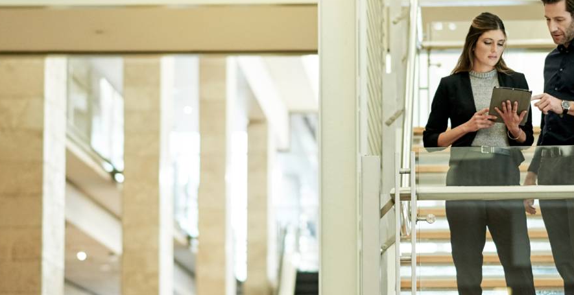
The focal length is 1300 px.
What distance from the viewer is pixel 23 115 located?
14691 mm

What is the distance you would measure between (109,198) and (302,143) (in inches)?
345

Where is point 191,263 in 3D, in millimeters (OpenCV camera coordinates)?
(-2165, 2622, 29411)

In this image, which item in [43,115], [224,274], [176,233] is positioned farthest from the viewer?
[176,233]

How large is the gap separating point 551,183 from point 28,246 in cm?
992

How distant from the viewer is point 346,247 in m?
6.14

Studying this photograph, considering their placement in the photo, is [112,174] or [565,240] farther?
[112,174]

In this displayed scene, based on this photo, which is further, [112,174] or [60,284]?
[112,174]

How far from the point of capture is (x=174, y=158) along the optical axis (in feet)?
104

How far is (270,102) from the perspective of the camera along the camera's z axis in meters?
25.5

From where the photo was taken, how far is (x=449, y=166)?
5576mm

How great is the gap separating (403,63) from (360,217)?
3.85 meters

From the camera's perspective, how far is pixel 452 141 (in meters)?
5.94

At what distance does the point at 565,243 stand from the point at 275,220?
1934 centimetres

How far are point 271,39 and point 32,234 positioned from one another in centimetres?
360

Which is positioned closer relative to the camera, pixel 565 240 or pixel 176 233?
pixel 565 240

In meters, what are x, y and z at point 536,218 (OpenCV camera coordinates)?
(1.04, 0.30, 5.42)

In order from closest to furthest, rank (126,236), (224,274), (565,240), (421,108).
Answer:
1. (565,240)
2. (421,108)
3. (126,236)
4. (224,274)

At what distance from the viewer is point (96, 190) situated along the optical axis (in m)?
21.9

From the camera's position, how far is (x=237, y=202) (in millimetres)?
32056

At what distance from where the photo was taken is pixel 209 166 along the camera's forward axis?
21.0 m

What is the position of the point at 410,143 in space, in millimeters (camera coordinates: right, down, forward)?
(769, -24, 8041)

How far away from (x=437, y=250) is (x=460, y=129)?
2.08 ft
